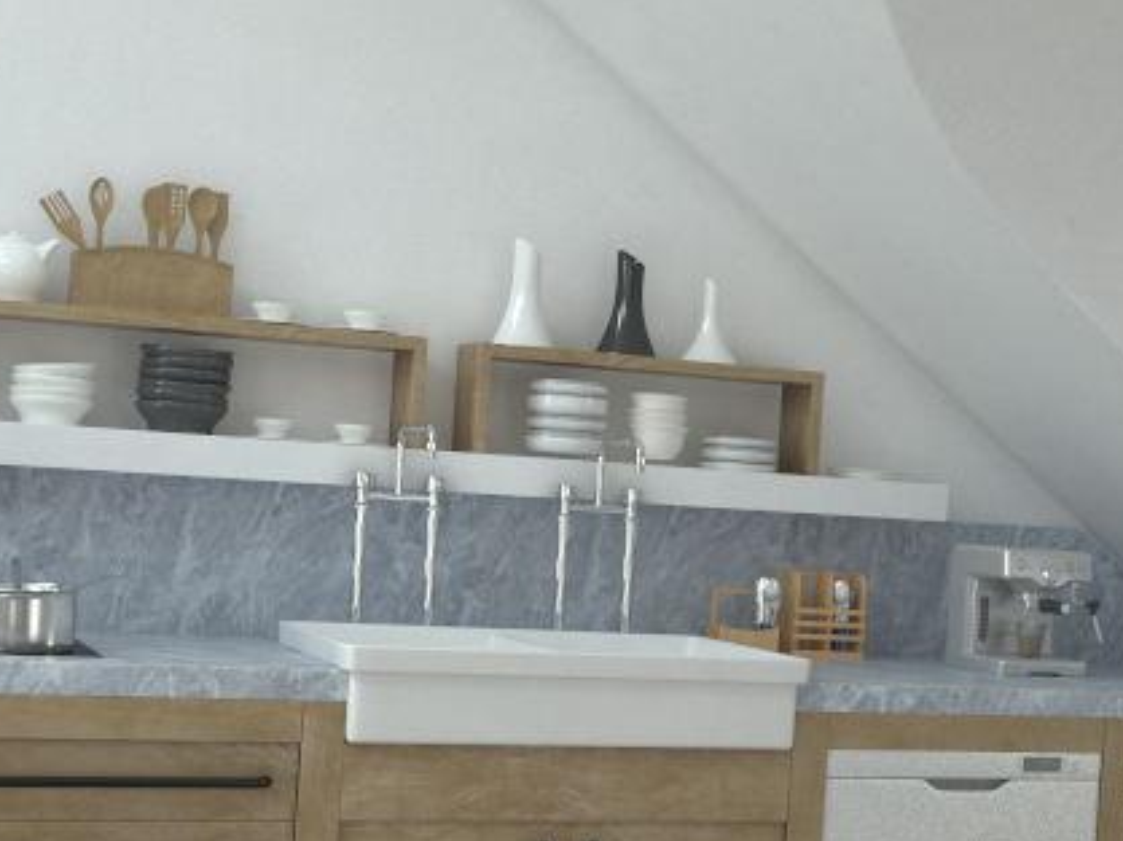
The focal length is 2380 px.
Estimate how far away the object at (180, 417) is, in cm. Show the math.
Opposite edges: (137, 410), (227, 411)
Real size ≈ 20.5 cm
Size in the image = sqrt((227 - 137)^2 + (411 - 410)^2) = 90 px
Depth = focal length * real size / size in the image = 2380 * 20.5 / 90 = 542.1 cm
